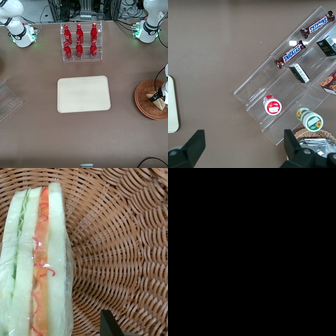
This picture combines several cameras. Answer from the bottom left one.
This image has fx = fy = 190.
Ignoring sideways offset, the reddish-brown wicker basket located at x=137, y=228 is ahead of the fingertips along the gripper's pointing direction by 5.2cm.
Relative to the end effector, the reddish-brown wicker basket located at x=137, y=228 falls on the right.
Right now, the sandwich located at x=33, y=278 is 4.8cm from the gripper tips.
